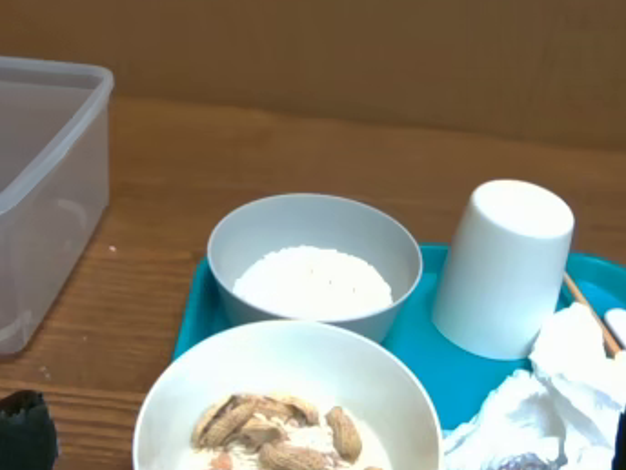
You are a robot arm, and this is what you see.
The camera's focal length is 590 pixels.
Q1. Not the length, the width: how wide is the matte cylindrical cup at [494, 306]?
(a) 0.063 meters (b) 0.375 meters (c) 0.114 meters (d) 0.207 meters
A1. a

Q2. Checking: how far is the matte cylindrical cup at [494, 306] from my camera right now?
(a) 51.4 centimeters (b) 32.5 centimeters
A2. b

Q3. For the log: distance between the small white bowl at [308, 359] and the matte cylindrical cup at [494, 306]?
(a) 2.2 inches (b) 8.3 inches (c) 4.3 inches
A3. c

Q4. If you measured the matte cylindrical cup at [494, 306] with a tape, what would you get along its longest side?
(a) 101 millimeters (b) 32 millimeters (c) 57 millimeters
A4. a

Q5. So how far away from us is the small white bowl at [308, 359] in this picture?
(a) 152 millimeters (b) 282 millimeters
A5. b

